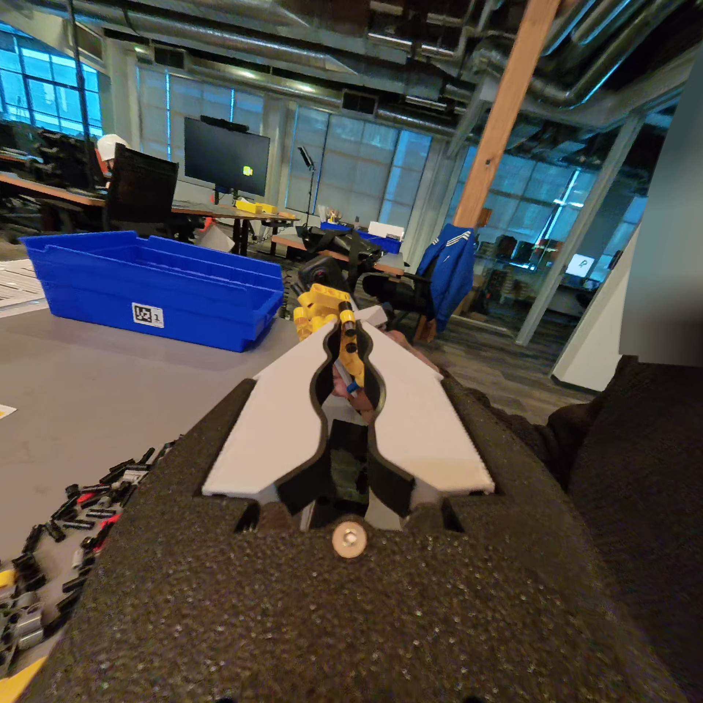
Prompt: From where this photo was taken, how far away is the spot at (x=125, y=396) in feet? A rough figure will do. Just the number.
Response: 1

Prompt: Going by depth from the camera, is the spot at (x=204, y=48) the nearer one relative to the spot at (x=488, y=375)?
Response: no

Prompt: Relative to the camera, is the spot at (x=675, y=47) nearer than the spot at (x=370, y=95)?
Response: yes

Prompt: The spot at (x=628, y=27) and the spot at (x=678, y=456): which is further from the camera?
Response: spot at (x=628, y=27)

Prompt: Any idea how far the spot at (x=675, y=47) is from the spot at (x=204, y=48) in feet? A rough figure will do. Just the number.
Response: 19

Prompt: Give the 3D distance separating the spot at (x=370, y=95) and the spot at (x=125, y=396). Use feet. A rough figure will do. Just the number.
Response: 21

